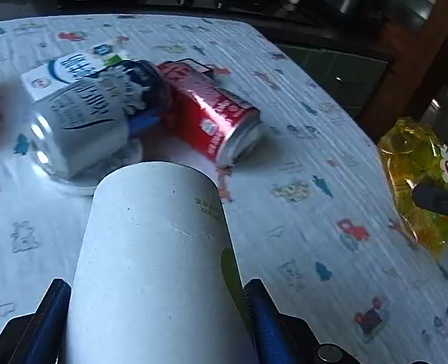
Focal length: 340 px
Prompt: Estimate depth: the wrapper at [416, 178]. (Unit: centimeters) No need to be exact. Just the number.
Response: 23

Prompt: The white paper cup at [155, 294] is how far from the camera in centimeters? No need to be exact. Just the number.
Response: 9

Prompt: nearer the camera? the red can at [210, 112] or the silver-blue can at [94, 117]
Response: silver-blue can

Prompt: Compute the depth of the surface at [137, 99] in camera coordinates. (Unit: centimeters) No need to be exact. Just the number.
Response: 25

